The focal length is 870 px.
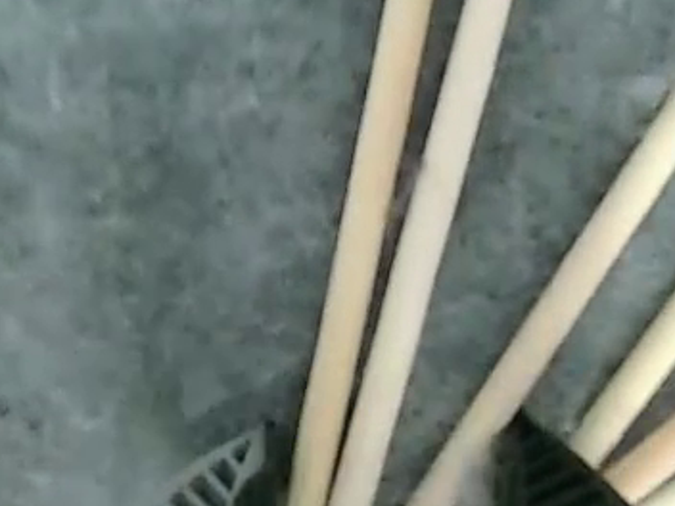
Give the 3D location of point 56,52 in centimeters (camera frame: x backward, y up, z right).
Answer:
(-10.9, 2.4, -3.4)

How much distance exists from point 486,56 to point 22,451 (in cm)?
8.6

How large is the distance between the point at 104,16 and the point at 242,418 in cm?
5.7

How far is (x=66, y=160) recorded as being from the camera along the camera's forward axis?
0.11 metres

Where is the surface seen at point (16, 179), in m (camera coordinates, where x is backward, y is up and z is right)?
(-0.114, 0.009, -0.042)

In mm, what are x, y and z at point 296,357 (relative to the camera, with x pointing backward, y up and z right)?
(-122, -15, -6)

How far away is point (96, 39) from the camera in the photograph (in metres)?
0.11

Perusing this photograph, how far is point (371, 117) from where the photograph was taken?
0.346ft

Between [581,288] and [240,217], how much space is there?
0.04 meters

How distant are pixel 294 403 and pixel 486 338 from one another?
0.03m

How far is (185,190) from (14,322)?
0.102 feet

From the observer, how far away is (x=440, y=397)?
0.12 m

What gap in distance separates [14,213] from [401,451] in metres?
0.06

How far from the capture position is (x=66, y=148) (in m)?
0.11

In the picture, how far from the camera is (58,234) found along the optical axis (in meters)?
0.12

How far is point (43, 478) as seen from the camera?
12.9 cm

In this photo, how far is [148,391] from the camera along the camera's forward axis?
12.4 centimetres

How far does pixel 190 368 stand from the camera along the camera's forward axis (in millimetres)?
123
